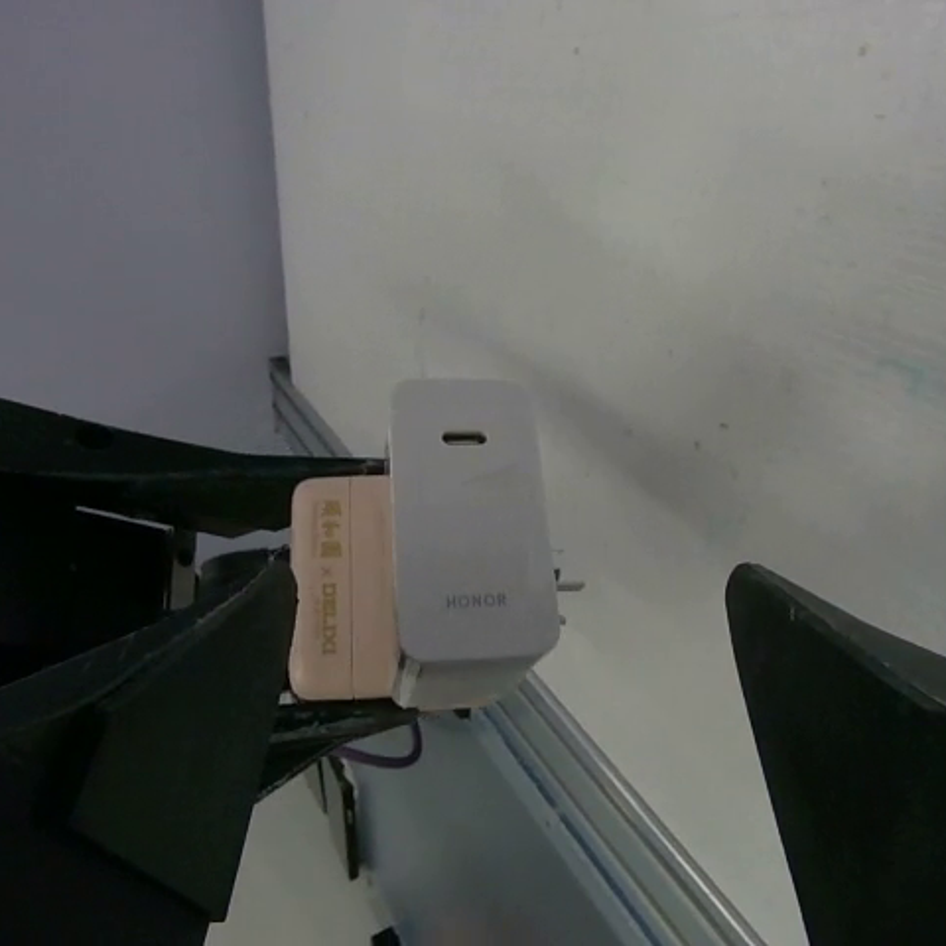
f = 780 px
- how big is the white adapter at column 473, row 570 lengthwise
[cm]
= 6
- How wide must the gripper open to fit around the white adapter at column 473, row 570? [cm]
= 3
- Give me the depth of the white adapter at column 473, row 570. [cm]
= 13
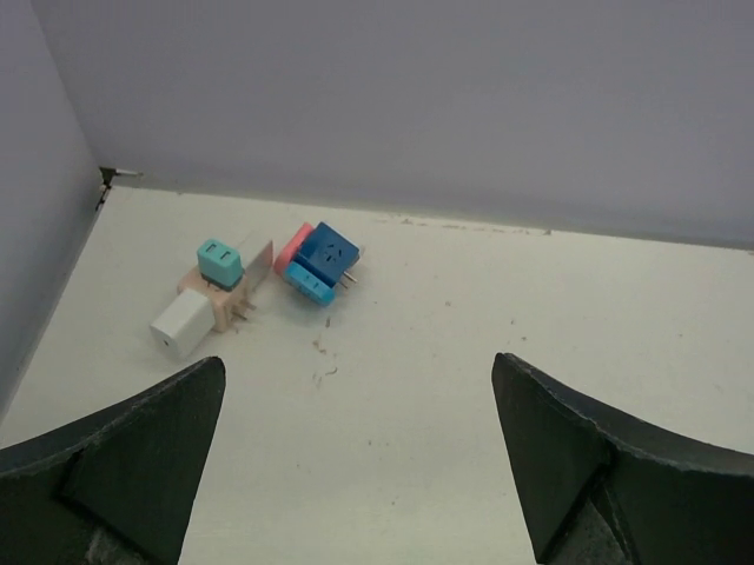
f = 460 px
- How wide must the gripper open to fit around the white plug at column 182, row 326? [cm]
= 7
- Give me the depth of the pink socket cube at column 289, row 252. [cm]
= 55
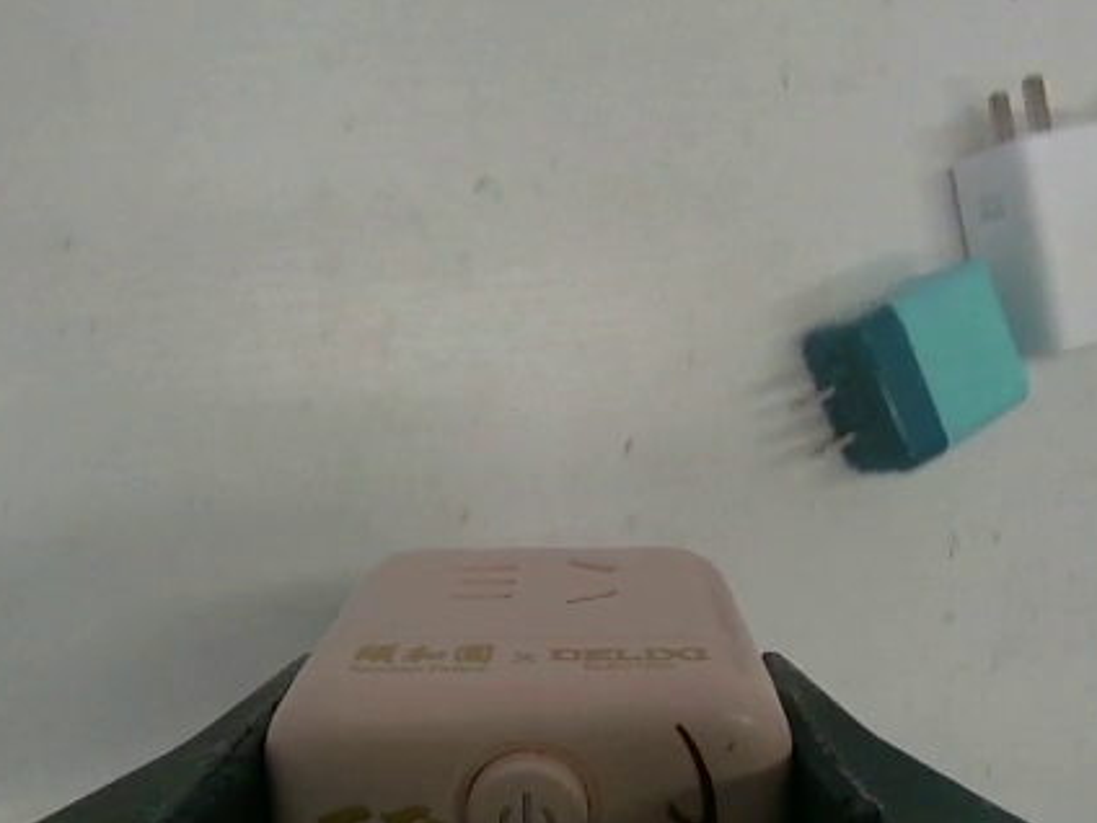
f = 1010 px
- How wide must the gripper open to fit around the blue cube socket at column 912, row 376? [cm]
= 5
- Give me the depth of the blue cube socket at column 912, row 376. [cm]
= 24
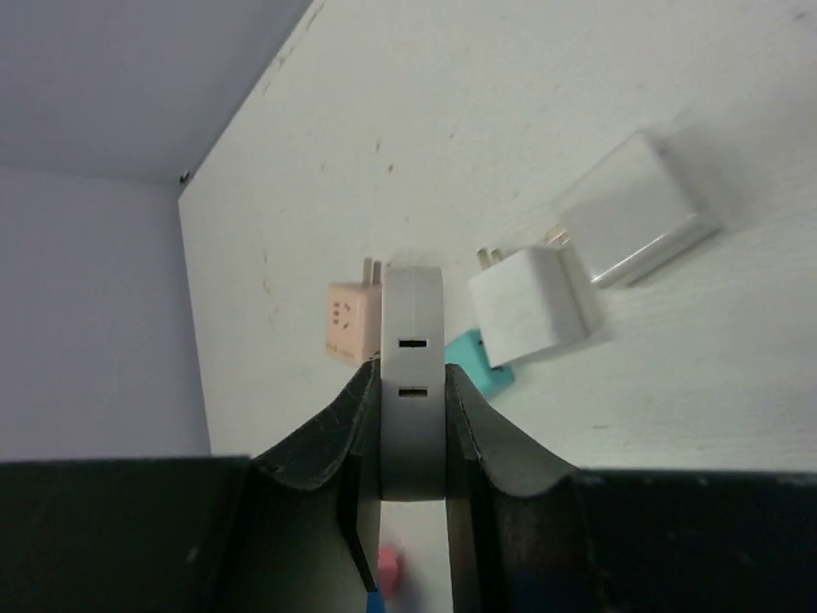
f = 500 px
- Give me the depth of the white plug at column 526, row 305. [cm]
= 27
